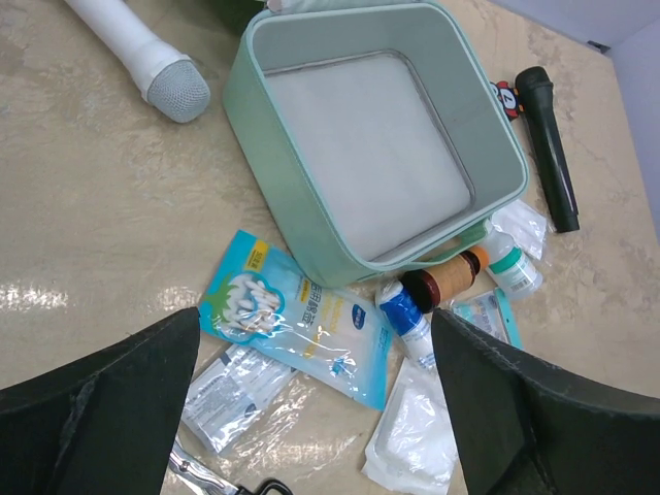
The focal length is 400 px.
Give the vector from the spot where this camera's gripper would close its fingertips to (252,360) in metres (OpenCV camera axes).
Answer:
(-0.058, 0.062, 0.167)

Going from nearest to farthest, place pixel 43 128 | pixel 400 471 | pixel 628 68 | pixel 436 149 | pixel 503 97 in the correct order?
pixel 43 128 → pixel 400 471 → pixel 436 149 → pixel 503 97 → pixel 628 68

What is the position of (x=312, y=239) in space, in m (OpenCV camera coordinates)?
(-0.019, -0.009, 0.322)

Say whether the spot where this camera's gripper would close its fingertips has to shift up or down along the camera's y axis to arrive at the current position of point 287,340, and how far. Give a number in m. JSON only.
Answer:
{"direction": "down", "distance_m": 0.047}

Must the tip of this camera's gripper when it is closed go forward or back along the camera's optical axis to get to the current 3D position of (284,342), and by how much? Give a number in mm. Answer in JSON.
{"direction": "forward", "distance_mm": 170}

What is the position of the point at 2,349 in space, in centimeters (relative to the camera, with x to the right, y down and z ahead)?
(-21.5, 6.3, 25.5)

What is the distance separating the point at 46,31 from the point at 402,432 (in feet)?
1.451

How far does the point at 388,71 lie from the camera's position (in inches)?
18.18

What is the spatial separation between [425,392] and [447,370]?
0.280 meters

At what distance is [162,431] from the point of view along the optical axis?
0.114 meters

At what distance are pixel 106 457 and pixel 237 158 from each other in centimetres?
30.5

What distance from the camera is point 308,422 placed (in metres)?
0.335

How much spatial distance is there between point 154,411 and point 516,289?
0.414 m

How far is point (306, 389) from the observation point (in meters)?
0.340

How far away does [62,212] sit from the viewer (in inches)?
11.33

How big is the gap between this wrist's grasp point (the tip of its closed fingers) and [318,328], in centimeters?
19.4

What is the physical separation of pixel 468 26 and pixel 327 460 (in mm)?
585

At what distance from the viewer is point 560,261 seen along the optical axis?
54.1 centimetres

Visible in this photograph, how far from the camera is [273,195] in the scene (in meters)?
0.344

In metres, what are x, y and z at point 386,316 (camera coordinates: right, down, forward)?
(0.047, 0.062, 0.380)

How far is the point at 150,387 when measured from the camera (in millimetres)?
106

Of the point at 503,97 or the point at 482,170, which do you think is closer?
the point at 482,170

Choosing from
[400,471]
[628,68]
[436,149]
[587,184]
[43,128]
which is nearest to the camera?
[43,128]

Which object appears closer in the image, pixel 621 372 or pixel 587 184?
pixel 621 372

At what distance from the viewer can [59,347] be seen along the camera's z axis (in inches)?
10.59

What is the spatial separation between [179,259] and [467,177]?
33.6 cm

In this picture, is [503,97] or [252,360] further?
[503,97]
